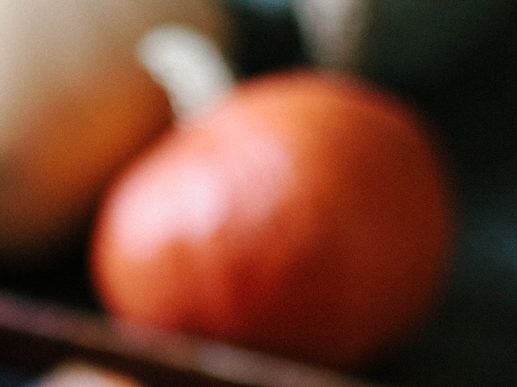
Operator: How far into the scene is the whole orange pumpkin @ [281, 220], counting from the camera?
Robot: Depth: 87.0 centimetres.
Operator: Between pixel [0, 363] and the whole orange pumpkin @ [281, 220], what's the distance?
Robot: 10.2 centimetres or so.
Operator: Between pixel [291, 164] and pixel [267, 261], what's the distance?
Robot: Around 3.2 centimetres.
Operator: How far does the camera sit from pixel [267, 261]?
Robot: It's about 87.4 centimetres away.
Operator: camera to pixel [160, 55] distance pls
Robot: I'd say 91.5 centimetres.
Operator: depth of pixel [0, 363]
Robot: Estimated at 86.5 centimetres.
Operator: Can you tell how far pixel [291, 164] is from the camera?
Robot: The depth is 87.4 centimetres.
